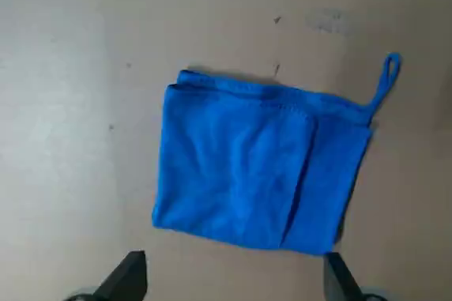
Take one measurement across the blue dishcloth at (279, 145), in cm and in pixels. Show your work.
Physical size: about 16.9 cm
Endpoints: (162, 134), (363, 154)
Size in pixels = sqrt((363 - 162)^2 + (154 - 134)^2) = 202 px
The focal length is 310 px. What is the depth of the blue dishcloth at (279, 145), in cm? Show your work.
Distance = focal length * physical size / size in pixels = 310 * 16.9 / 202 = 25.9 cm
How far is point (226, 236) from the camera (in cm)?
28.3
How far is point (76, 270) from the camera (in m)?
0.32
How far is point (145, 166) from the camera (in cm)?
27.3
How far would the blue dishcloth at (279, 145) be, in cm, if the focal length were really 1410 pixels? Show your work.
Distance = focal length * physical size / size in pixels = 1410 * 16.9 / 202 = 118.0 cm
